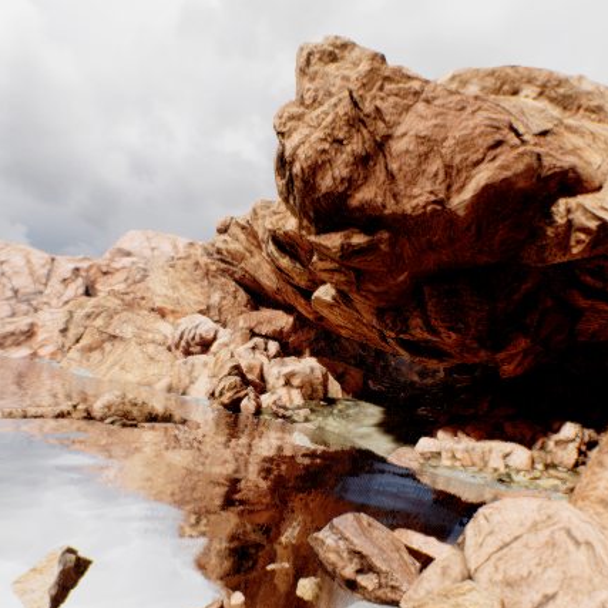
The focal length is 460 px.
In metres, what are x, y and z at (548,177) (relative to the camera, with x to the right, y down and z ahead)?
(17.94, -9.02, 35.38)

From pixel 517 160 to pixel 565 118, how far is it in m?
11.6

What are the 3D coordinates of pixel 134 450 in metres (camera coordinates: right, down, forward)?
(-12.02, 10.45, 30.91)

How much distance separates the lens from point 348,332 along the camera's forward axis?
64.8 meters

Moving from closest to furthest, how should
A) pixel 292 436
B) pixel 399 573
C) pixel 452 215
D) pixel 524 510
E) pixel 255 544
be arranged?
pixel 524 510 < pixel 399 573 < pixel 255 544 < pixel 452 215 < pixel 292 436

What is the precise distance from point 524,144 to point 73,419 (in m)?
43.1

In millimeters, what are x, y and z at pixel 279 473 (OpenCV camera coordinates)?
(-1749, 12208, 31274)

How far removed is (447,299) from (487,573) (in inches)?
1433

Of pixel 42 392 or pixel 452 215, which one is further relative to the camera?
pixel 42 392

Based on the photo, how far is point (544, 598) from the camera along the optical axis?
713cm

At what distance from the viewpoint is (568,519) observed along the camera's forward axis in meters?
8.02

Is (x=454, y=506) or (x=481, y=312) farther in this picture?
(x=481, y=312)

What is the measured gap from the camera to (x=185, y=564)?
15.5 metres

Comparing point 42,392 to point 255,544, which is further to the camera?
point 42,392

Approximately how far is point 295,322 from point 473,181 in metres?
48.8

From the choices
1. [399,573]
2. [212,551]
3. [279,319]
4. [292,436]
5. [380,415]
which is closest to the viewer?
[399,573]

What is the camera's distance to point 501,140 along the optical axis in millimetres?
35106

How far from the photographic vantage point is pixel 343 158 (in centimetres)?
3811

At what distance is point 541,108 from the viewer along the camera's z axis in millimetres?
42537

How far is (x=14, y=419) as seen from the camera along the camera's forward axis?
1361 inches

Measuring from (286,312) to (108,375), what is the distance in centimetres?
3177

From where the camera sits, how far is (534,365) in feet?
159

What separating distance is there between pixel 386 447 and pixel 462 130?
102ft
